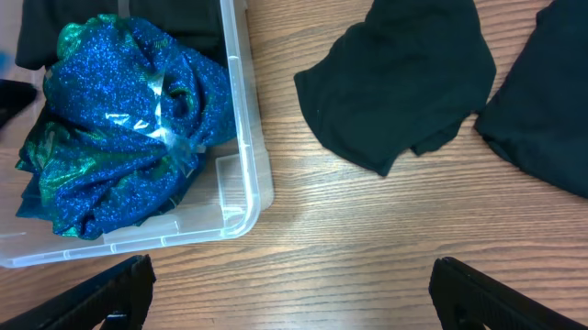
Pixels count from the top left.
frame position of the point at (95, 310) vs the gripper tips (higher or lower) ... lower
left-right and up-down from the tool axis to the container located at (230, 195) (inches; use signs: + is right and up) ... -3.2, -5.0
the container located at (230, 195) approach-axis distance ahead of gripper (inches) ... 10.3
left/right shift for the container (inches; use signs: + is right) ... -3.2
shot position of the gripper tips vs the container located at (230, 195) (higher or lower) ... lower
